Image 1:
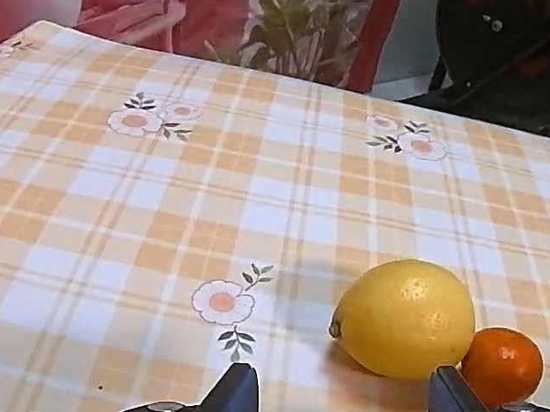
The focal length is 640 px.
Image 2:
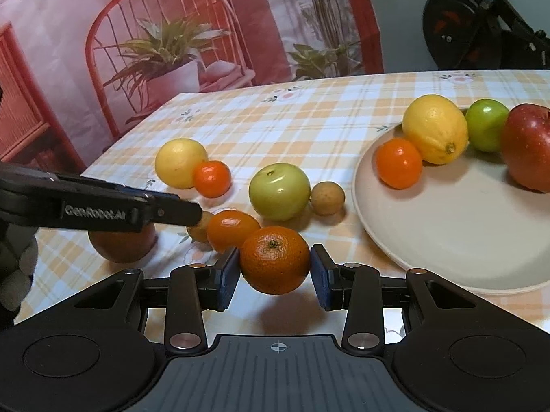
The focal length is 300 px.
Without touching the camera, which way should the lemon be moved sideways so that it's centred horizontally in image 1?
left
